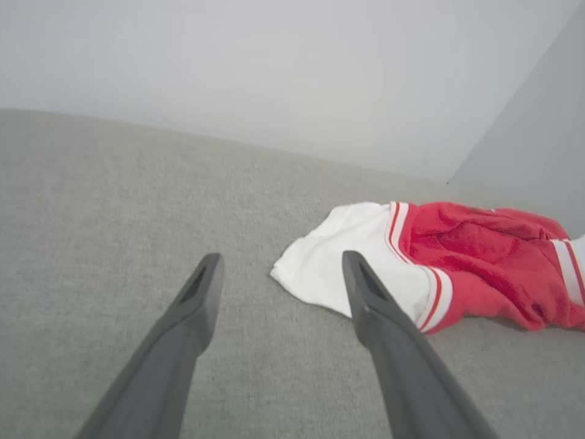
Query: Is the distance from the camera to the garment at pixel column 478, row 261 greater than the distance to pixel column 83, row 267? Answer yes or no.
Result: Yes
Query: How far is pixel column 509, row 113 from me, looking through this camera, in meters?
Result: About 0.639 meters
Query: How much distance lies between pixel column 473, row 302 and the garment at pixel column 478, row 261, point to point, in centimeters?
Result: About 4.7 centimeters
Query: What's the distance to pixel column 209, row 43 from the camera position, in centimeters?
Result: About 43.3 centimeters
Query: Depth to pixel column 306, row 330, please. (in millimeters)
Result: About 202 millimeters
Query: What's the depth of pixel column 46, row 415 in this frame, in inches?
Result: About 5.3 inches
